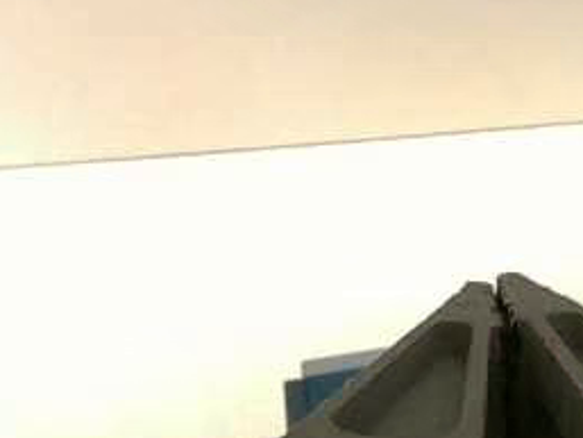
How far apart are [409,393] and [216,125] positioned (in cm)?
66.5

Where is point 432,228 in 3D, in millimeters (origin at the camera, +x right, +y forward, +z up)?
(102, 703, -6)

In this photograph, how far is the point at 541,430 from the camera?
111mm

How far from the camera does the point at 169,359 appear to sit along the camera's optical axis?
63.4cm

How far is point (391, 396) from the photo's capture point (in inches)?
3.77

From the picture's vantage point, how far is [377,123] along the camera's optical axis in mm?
763

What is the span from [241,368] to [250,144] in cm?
20.6

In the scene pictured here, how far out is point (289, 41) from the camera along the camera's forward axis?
70.2cm

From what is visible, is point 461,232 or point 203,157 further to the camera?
point 203,157

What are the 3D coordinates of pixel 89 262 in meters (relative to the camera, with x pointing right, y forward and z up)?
(-0.133, 0.694, -0.028)

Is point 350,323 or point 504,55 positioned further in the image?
point 504,55

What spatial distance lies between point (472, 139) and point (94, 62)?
0.950ft

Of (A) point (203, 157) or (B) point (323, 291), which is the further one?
(A) point (203, 157)

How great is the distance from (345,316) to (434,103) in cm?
19.9

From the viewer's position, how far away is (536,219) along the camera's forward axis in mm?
703

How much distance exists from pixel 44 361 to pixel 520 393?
0.55 m

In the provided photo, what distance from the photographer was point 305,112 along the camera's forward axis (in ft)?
2.46

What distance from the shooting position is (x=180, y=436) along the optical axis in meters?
0.59

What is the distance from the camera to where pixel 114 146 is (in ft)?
2.49

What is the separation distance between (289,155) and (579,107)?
0.24 m

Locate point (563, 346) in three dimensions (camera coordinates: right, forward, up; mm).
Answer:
(30, 108, -14)
